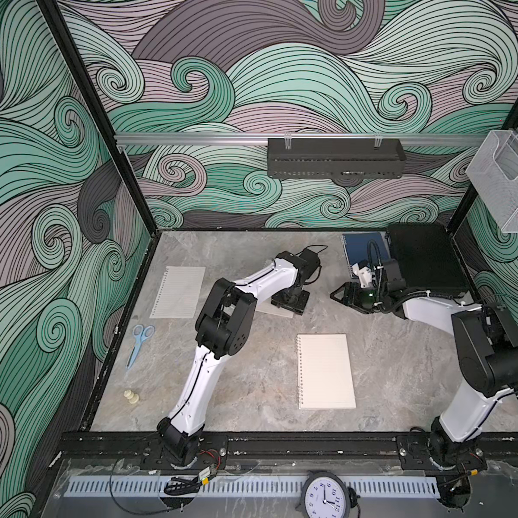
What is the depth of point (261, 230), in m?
1.268
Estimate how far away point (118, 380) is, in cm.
86.4
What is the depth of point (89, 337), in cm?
88.8
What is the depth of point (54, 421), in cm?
75.4
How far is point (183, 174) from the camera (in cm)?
109.7
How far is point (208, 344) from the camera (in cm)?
62.4
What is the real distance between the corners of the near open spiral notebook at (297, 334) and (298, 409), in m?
0.201
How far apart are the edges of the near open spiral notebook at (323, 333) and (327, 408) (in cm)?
20.6
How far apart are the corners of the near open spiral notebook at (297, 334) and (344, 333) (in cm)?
14.3
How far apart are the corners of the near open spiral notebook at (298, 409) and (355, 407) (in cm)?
14.8
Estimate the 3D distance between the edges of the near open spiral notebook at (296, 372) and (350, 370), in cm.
15.0
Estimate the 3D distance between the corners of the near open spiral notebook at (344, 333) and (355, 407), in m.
0.202
